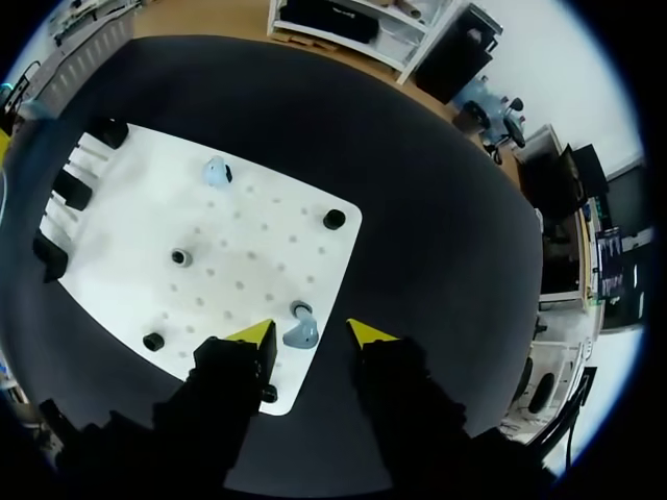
**What margin of depth does the spot at pixel x=378, y=140 have over the spot at pixel x=177, y=285?**
about 66 millimetres

**From this vantage point, how far off is the light blue earbud @ x=301, y=332?**
about 100 millimetres

**How far is the spot at pixel x=353, y=156 from where the picture was taken?**
about 174 millimetres

**Depth check: which is nearer the camera, the spot at pixel x=376, y=325 or the spot at pixel x=445, y=271?**
the spot at pixel x=376, y=325

**Where along the depth axis is the spot at pixel x=419, y=204, counting from the camera?**
about 182 millimetres

**Can you tell how far the spot at pixel x=276, y=323 is from the camera?**
about 131 millimetres

